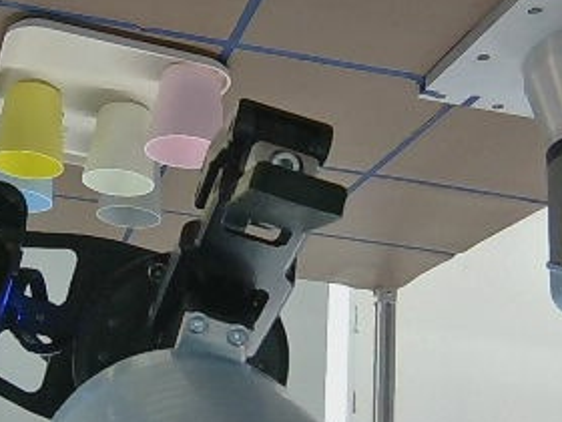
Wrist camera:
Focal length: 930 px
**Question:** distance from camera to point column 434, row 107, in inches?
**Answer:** 38.6 inches

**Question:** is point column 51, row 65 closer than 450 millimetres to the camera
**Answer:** no

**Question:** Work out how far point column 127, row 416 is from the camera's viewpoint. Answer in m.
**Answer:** 0.158 metres

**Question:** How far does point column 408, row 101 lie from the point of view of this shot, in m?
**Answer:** 0.967 metres

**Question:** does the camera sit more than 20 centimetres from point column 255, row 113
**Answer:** yes

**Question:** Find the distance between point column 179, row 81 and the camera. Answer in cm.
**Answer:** 88.8 centimetres

